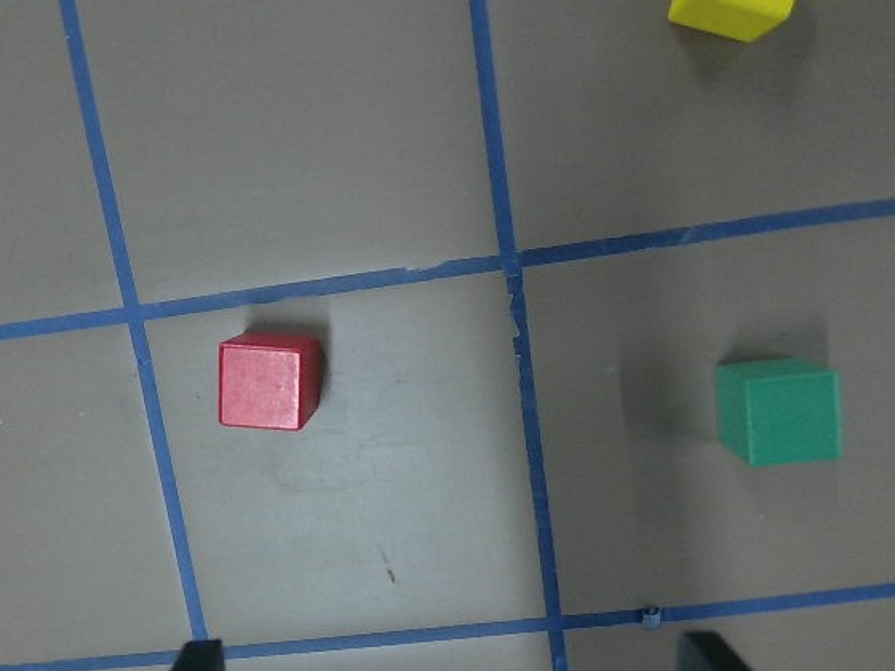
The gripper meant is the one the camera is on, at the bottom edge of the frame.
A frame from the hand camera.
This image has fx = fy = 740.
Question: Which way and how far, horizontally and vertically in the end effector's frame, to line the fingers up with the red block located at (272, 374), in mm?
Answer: left 80mm / up 34mm

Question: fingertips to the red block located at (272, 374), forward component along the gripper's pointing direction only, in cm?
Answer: roughly 26.5cm

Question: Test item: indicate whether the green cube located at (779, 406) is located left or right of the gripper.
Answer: right

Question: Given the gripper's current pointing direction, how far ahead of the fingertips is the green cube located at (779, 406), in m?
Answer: roughly 0.244m

